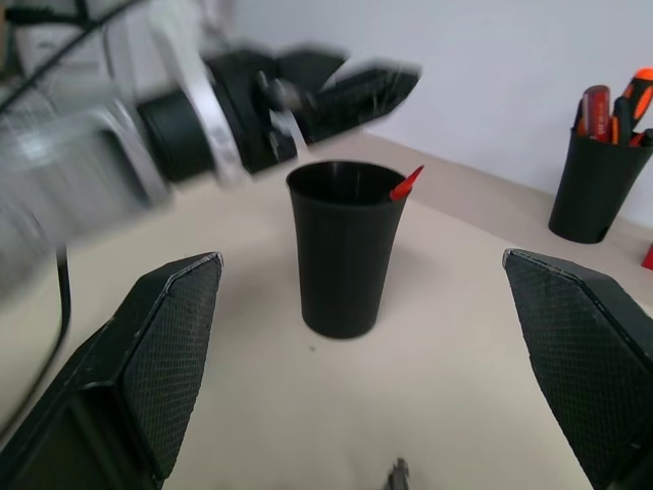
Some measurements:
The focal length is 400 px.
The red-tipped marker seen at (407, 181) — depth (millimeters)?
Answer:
256 mm
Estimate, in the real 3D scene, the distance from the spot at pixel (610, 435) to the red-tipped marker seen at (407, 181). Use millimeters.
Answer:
205 mm
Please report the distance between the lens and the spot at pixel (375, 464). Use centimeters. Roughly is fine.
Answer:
21 cm
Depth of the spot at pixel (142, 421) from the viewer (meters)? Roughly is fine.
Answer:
0.06 m
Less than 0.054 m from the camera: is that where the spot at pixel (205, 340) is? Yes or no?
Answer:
no
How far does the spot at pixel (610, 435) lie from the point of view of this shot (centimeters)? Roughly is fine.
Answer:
6 cm
